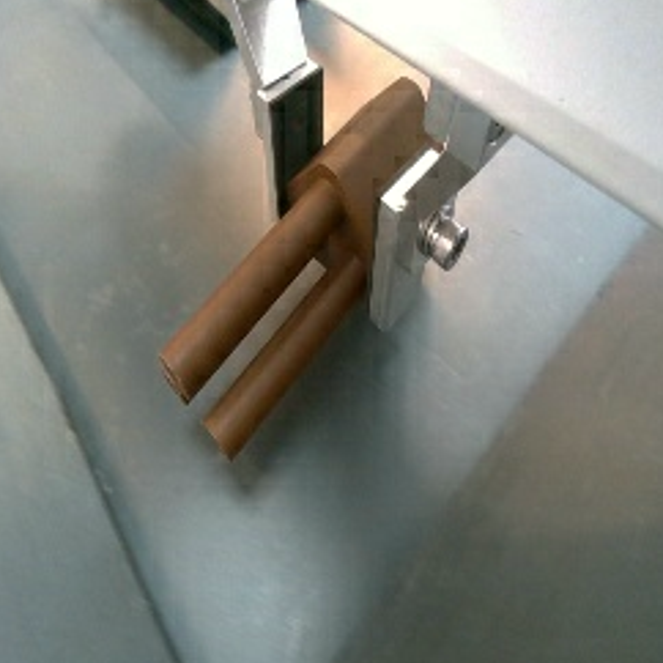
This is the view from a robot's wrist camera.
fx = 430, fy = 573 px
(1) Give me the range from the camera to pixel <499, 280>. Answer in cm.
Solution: 16.8cm
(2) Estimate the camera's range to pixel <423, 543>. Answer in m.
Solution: 0.129m
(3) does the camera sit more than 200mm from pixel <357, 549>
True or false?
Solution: false
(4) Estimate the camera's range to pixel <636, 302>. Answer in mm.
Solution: 138mm
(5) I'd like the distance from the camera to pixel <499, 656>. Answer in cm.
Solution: 8.5cm
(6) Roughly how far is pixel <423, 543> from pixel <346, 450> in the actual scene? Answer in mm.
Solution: 32mm
